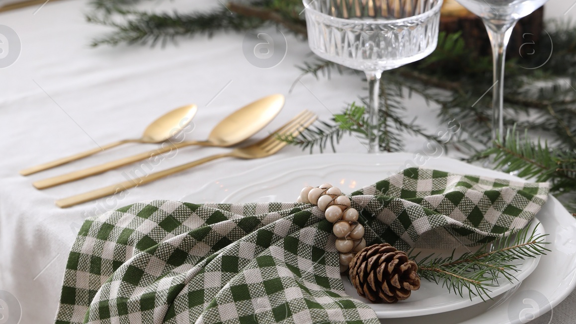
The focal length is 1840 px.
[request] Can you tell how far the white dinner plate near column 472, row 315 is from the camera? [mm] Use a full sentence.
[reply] The camera's distance to the white dinner plate near column 472, row 315 comes out to 1182 mm.
